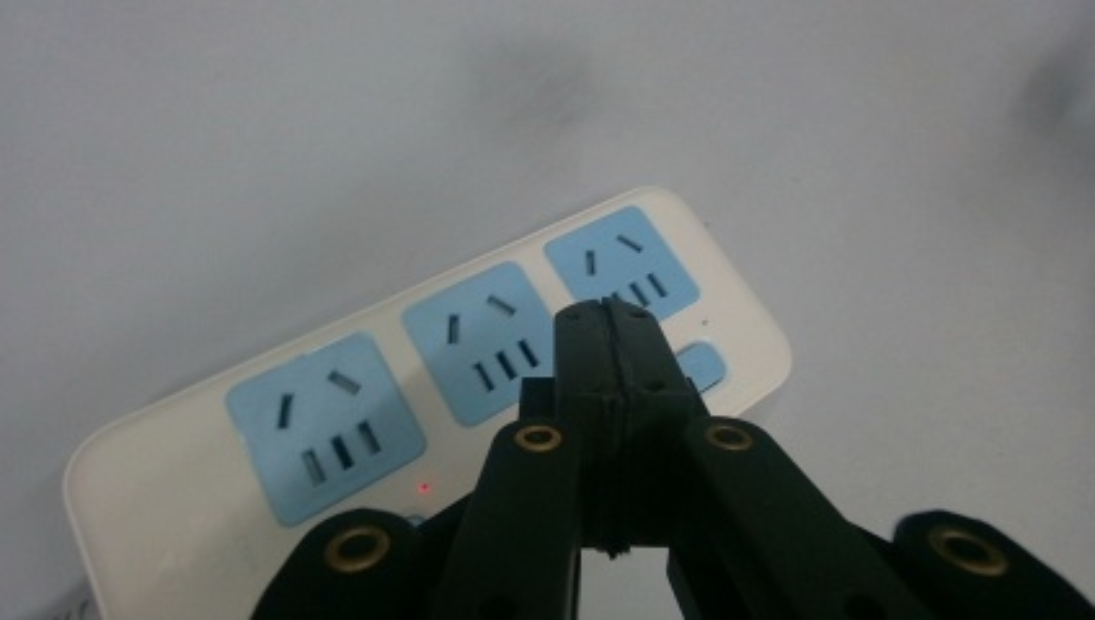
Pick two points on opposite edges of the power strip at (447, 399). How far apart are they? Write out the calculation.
Real span ≈ 16.6 cm
Endpoints: (81, 548), (742, 280)
Span in pixels = √((742 - 81)² + (548 - 280)²) = 713 px
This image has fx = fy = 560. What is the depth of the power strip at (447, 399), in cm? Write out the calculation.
Depth = focal length × real span / span in pixels = 560 × 16.6 / 713 = 13.0 cm
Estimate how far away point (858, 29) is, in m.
0.27
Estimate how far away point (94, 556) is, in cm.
10.8
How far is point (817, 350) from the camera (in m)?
0.19
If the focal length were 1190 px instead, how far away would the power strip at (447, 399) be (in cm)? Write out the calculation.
Depth = focal length × real span / span in pixels = 1190 × 16.6 / 713 = 27.7 cm
